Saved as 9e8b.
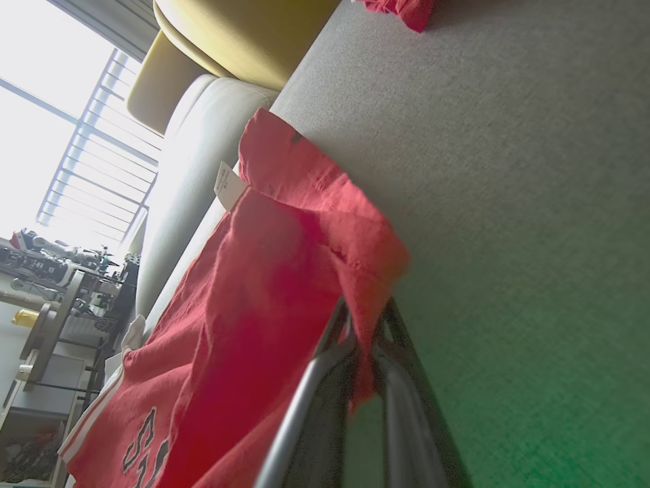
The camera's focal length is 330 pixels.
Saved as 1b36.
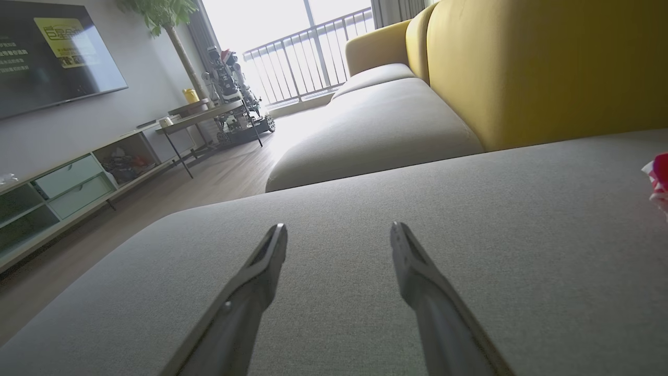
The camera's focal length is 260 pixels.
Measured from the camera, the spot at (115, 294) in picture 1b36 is 13.6 inches away.
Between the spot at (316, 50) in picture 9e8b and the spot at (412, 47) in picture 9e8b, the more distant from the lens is the spot at (316, 50) in picture 9e8b.
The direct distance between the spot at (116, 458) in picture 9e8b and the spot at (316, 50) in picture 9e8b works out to 15.6 inches.
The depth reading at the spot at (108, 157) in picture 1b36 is 87.7 inches.
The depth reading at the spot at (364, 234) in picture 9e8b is 4.4 inches.
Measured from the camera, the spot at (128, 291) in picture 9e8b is 107.0 inches away.
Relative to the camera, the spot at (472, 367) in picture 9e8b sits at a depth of 4.0 inches.
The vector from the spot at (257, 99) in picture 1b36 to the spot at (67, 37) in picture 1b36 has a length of 67.3 inches.
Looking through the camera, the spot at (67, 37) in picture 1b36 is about 80.4 inches away.
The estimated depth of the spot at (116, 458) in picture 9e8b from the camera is 10.9 inches.
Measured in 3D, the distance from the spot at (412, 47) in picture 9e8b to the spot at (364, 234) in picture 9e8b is 5.3 inches.
